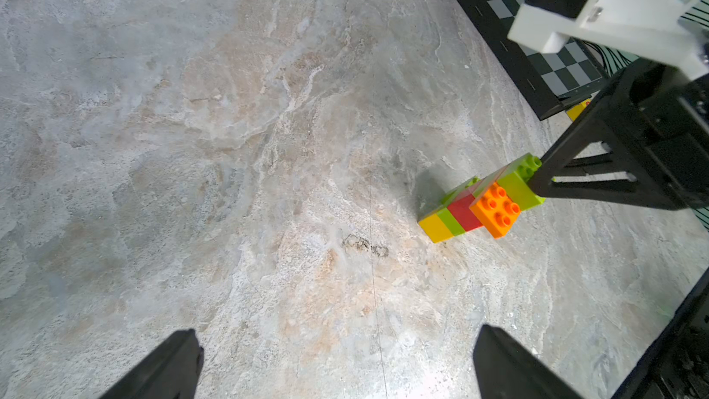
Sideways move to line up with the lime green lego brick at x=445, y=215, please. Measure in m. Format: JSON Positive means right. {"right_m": 0.121}
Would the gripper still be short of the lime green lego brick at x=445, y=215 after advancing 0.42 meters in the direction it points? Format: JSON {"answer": false}
